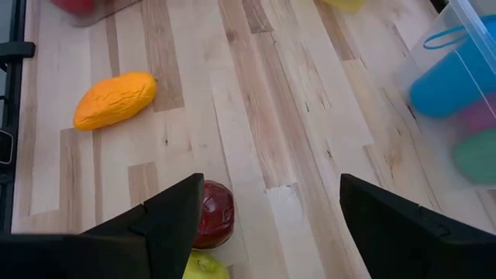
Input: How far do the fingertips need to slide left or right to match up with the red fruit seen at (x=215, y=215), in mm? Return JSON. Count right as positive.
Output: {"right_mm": -45}
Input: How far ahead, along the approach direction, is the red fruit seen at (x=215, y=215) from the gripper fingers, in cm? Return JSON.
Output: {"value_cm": 12.2}
